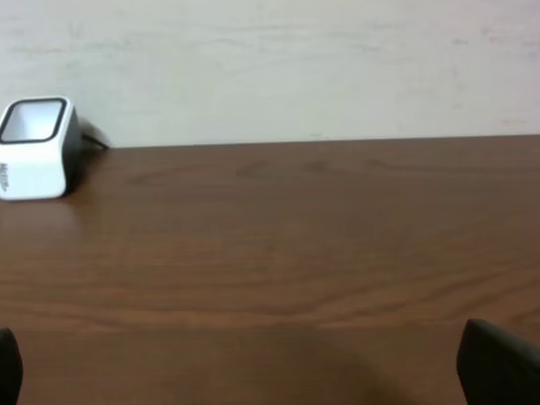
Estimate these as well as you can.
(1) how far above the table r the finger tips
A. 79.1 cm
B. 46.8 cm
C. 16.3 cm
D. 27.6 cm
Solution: C
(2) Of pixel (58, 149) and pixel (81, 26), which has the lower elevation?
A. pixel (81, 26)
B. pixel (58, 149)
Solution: B
